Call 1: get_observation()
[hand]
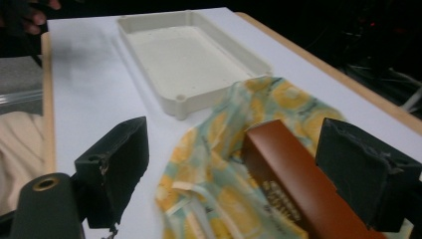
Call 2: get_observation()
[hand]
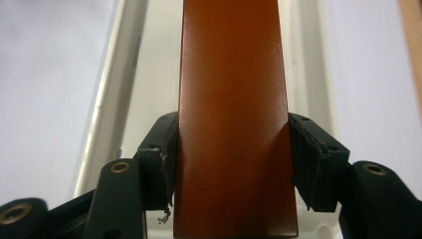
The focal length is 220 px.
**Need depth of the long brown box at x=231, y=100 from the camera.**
85 mm

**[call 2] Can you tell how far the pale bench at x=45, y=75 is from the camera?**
195 mm

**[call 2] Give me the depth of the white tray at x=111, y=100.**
181 mm

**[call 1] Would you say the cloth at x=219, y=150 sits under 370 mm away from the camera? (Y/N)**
Y

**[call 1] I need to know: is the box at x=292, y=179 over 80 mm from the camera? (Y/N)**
Y

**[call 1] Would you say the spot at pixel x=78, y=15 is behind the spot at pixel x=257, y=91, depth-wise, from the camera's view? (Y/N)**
Y

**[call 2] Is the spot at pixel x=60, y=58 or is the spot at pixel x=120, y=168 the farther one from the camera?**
the spot at pixel x=60, y=58

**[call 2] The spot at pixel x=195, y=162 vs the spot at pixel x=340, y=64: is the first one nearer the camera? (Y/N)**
Y

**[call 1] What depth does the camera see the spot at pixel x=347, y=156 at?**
75 mm

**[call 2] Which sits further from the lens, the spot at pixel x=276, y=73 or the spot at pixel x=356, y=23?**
the spot at pixel x=356, y=23

